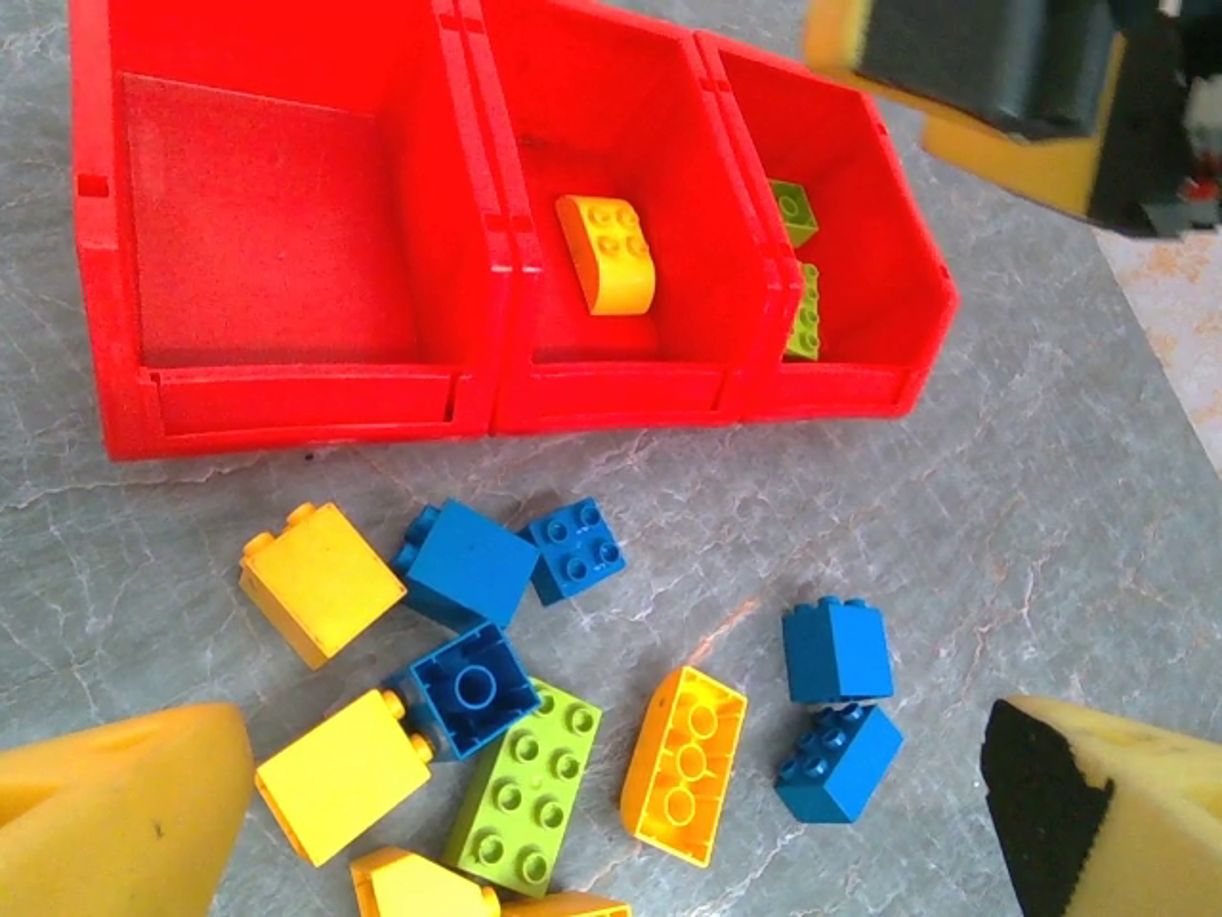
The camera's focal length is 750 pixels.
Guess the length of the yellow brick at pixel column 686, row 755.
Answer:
Based on the photo, the length of the yellow brick at pixel column 686, row 755 is estimated at 0.064 m.
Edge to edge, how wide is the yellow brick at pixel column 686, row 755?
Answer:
To fit around the yellow brick at pixel column 686, row 755, the fingers should spread 0.037 m.
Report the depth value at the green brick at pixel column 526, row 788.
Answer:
In this image, the depth of the green brick at pixel column 526, row 788 is roughly 0.249 m.
